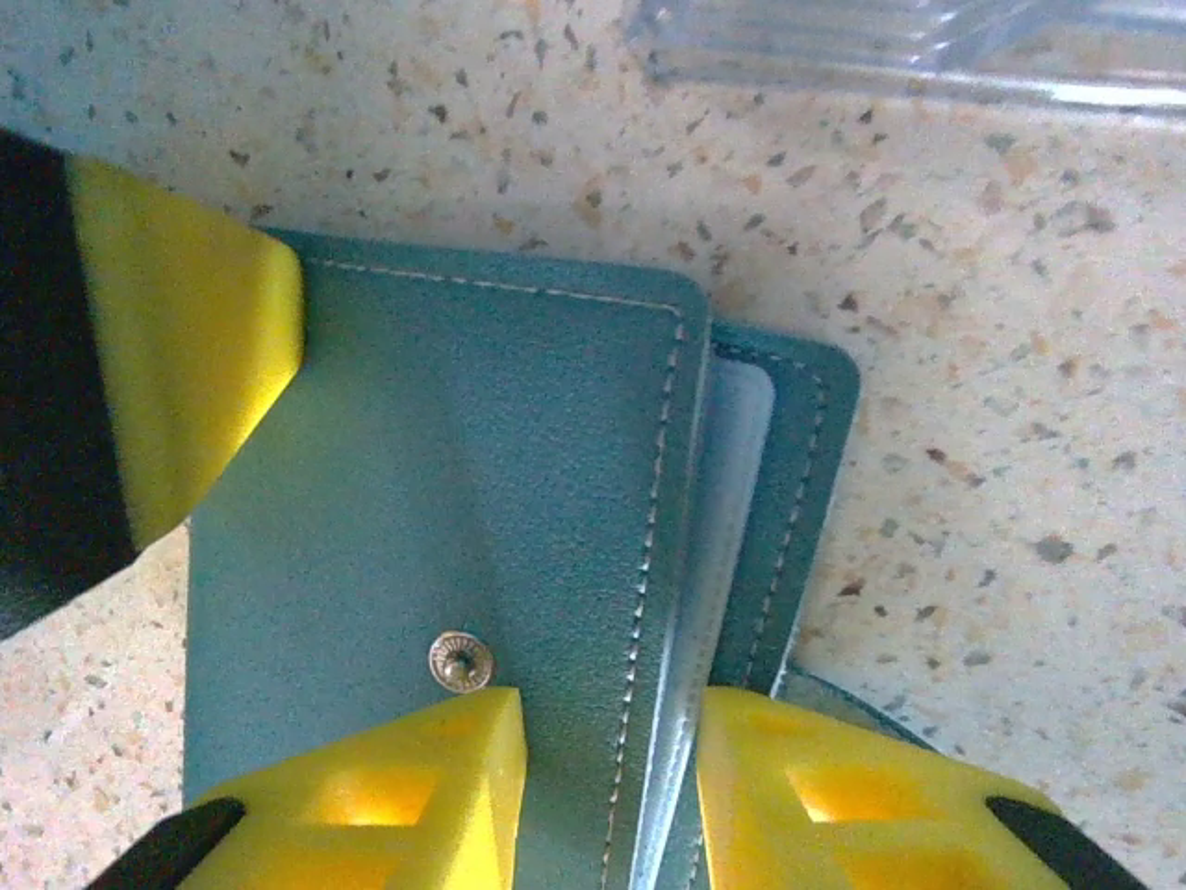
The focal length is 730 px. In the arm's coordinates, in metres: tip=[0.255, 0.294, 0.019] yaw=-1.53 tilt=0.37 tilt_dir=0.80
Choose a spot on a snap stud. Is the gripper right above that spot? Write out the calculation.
Snap stud: pixel (458, 659)
Going straight down, the gripper lands at: (606, 722)
Error right in the picture ≈ -0.019 m
Error up in the picture ≈ 0.008 m
Picture right, in the arm's axes = (cos(yaw), sin(yaw)) = (cos(-1.53), sin(-1.53)) = (0.041, -0.999)
Picture up, in the arm's axes = (-sin(yaw), cos(yaw)) = (0.999, 0.041)
Move = error right * picture right + error up * picture up = -0.019 * (0.041, -0.999) + 0.008 * (0.999, 0.041) = (0.007, 0.019) m
Target = tip + move = (0.255, 0.294) + (0.007, 0.019) = (0.262, 0.313) m
Length of the move = sqrt(0.007^2 + 0.019^2) = 0.02025 m
Lined up (within 0.02 m)? 0.02025 >= 0.02, so no
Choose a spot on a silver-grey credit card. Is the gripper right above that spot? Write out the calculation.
Silver-grey credit card: pixel (729, 464)
Going straight down, the gripper lands at: (606, 722)
Error right in the picture ≈ 0.014 m
Error up in the picture ≈ 0.034 m
Picture right, in the arm's axes = (cos(yaw), sin(yaw)) = (cos(-1.53), sin(-1.53)) = (0.041, -0.999)
Picture up, in the arm's axes = (-sin(yaw), cos(yaw)) = (0.999, 0.041)
Move = error right * picture right + error up * picture up = 0.014 * (0.041, -0.999) + 0.034 * (0.999, 0.041) = (0.035, -0.013) m
Target = tip + move = (0.255, 0.294) + (0.035, -0.013) = (0.290, 0.281) m
Length of the move = sqrt(0.035^2 + (-0.013)^2) = 0.037 m
Lined up (within 0.02 m)? 0.037 >= 0.02, so no
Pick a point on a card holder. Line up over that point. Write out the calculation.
Card holder: pixel (445, 464)
Going straight down, the gripper lands at: (606, 722)
Error right in the picture ≈ -0.019 m
Error up in the picture ≈ 0.034 m
Picture right, in the arm's axes = (cos(yaw), sin(yaw)) = (cos(-1.53), sin(-1.53)) = (0.041, -0.999)
Picture up, in the arm's axes = (-sin(yaw), cos(yaw)) = (0.999, 0.041)
Move = error right * picture right + error up * picture up = -0.019 * (0.041, -0.999) + 0.034 * (0.999, 0.041) = (0.033, 0.020) m
Target = tip + move = (0.255, 0.294) + (0.033, 0.020) = (0.288, 0.314) m
Length of the move = sqrt(0.033^2 + 0.020^2) = 0.039 m
Lined up before moving (within 0.02 m)? 0.039 >= 0.02, so no
